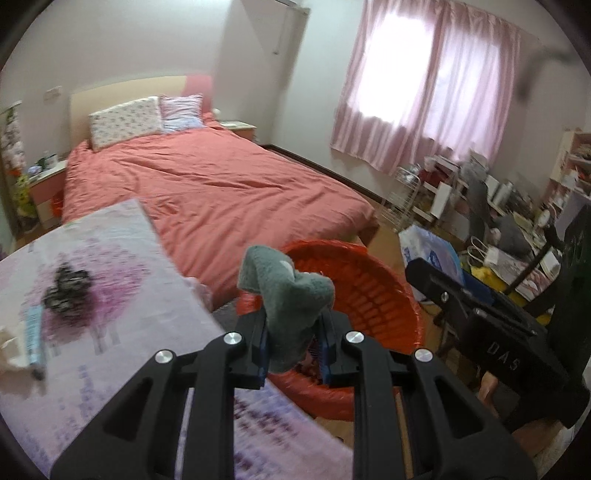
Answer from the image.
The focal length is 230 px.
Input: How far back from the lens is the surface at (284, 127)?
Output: 2.69 m
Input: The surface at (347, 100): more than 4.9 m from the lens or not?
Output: No
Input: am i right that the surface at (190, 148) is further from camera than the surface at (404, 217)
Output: No
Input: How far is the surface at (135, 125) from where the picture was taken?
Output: 1.29 m
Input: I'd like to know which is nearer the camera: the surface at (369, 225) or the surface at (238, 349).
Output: The surface at (238, 349)
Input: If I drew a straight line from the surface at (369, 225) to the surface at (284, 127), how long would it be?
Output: 2.15 m
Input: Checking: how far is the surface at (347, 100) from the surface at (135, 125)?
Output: 2.01 m
